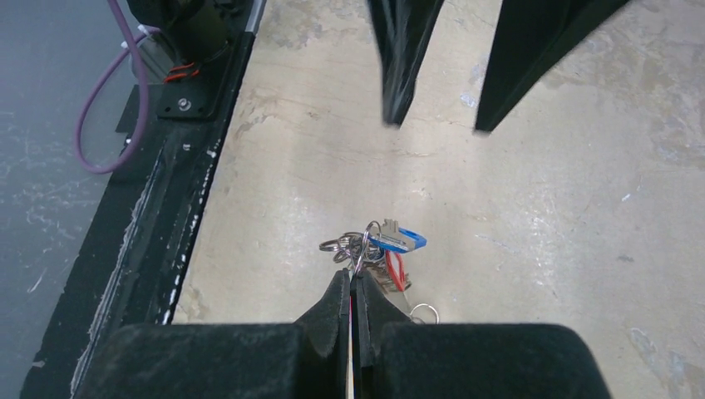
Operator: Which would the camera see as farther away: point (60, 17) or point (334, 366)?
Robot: Point (60, 17)
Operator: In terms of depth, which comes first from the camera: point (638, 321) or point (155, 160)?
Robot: Point (638, 321)
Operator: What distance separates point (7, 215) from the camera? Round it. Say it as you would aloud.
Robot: Thirty-seven centimetres
